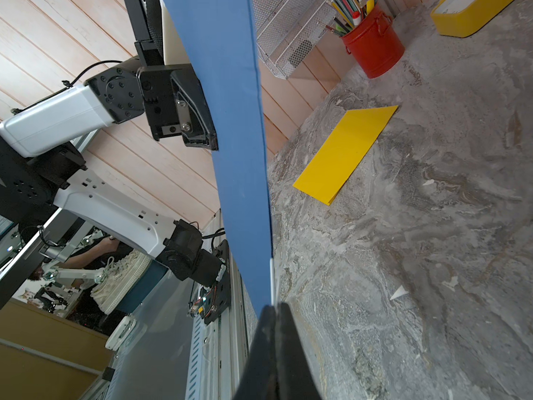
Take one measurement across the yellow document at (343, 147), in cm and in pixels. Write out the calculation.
Physical size ≈ 21.0 cm
Edge pixels: (310, 195), (372, 108)
Size in the image = √((372 − 310)² + (195 − 108)²) = 107 px
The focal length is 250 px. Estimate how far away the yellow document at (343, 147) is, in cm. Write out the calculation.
Depth = focal length × physical size ÷ size in the image = 250 × 21.0 ÷ 107 = 49.1 cm
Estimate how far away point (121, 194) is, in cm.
46.9
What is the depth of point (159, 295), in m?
0.803
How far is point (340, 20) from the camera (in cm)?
58.2
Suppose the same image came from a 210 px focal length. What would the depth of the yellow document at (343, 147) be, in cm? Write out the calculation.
Depth = focal length × physical size ÷ size in the image = 210 × 21.0 ÷ 107 = 41.2 cm
